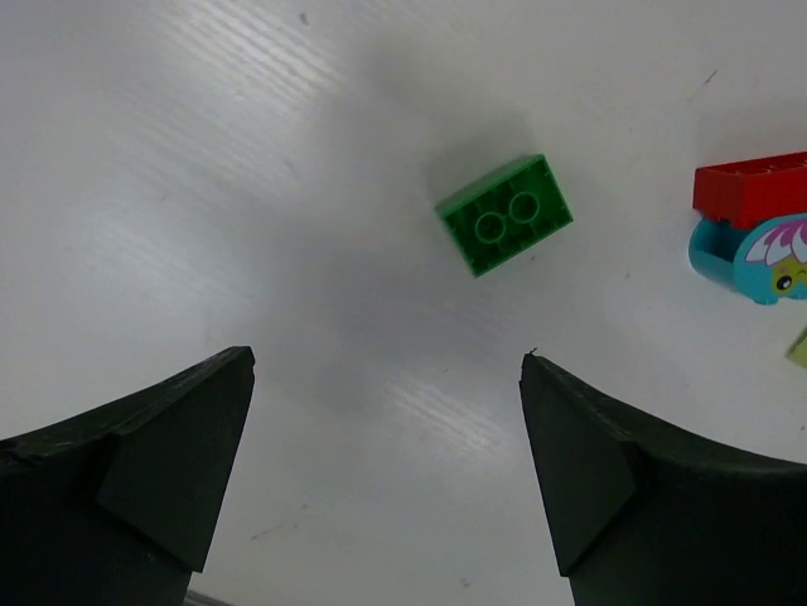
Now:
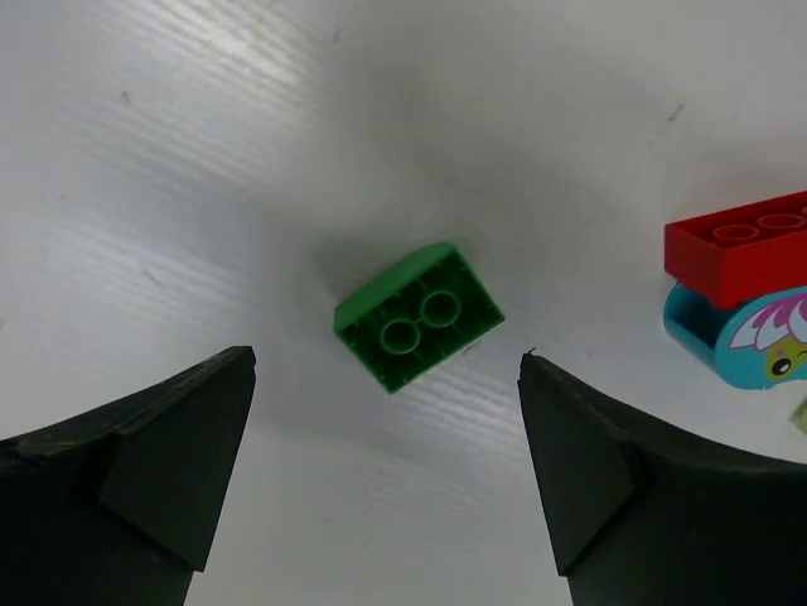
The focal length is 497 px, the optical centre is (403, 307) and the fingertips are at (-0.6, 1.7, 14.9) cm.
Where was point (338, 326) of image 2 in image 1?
[445, 212]
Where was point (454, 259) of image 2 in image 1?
[541, 165]
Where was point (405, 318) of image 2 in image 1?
[496, 212]
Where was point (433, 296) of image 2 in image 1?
[520, 195]
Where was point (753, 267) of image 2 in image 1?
[767, 191]
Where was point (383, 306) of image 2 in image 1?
[481, 199]
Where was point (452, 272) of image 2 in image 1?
[537, 177]
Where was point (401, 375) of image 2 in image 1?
[486, 261]
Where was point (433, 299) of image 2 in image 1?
[519, 198]
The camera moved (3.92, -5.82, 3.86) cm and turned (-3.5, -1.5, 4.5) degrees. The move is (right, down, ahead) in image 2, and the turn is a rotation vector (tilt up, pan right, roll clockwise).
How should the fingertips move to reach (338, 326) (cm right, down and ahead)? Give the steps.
Match in image 1: (445, 212)
Lens distortion: small
Corrected for the turn = (445, 212) rotated by (3.5, 1.5, -4.5) degrees = (450, 176)
Parallax in y = 176 − 326 = -150 px
Pixels from centre = 176 − 307 = -131 px
Depth = (focal length × move down − pixels from centre × move ahead) ÷ parallax = (497 × (-5.82) − (-131) × 3.86) ÷ (-150) = (-2892.54 − (-505.66)) ÷ (-150) = -2386.88 ÷ (-150) = 15.9 cm
Right of the camera = (x − centre x) × depth ÷ focal length = (338 − 403) × 15.9 ÷ 497 = -2.1 cm
Down from the camera = (y − centre y) × depth ÷ focal length = (326 − 307) × 15.9 ÷ 497 = 0.6 cm
Offset = (right, down, depth) − fingertips = (-2.1, 0.6, 15.9) − (-0.6, 1.7, 14.9) = (-1.5, -1.1, 1.0) cm
Between the fingers? maybe
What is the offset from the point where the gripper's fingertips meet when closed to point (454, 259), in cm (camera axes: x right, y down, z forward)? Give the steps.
Match in image 1: (541, 165)
Lens distortion: small
Corrected for the turn = (541, 165) rotated by (3.5, 1.5, -4.5) degrees = (545, 119)
Parallax in y = 119 − 259 = -140 px
Pixels from centre = 119 − 307 = -188 px
Depth = (focal length × move down − pixels from centre × move ahead) ÷ parallax = (497 × (-5.82) − (-188) × 3.86) ÷ (-140) = (-2892.54 − (-725.68)) ÷ (-140) = -2166.86 ÷ (-140) = 15.5 cm
Right of the camera = (x − centre x) × depth ÷ focal length = (454 − 403) × 15.5 ÷ 497 = 1.6 cm
Down from the camera = (y − centre y) × depth ÷ focal length = (259 − 307) × 15.5 ÷ 497 = -1.5 cm
Offset = (right, down, depth) − fingertips = (1.6, -1.5, 15.5) − (-0.6, 1.7, 14.9) = (2.2, -3.2, 0.6) cm
Between the fingers? no
